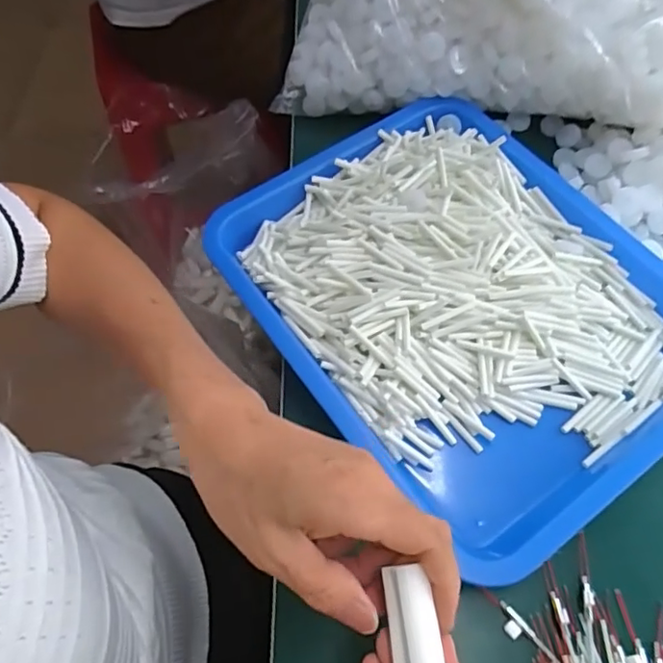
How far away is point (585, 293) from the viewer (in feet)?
1.34

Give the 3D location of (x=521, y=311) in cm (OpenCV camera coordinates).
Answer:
(13.3, -1.4, 39.0)

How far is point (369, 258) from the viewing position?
411 mm

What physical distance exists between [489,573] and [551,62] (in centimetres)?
38.3

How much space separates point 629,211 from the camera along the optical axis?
0.43m

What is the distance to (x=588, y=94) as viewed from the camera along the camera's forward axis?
0.44 m

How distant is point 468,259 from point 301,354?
139mm

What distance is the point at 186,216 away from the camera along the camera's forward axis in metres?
1.03

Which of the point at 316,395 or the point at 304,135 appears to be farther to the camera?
the point at 304,135

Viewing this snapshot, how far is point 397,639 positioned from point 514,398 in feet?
0.61

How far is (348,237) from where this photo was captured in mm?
421

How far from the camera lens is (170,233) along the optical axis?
40.29 inches

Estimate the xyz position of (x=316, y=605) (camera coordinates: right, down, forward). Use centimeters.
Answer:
(-0.6, 11.8, 24.2)

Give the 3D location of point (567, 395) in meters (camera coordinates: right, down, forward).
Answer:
(0.163, 0.044, 0.382)

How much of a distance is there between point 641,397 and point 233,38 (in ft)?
2.46

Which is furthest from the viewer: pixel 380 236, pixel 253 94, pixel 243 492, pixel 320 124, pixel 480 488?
pixel 253 94

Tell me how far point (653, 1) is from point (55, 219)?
1.457 ft

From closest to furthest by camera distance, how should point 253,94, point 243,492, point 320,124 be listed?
point 243,492 → point 320,124 → point 253,94

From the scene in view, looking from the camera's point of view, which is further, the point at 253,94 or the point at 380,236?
the point at 253,94

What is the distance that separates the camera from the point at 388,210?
422 millimetres

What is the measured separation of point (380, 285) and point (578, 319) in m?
0.14

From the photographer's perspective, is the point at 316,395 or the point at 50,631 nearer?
the point at 50,631

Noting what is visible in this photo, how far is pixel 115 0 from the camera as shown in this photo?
2.882 feet
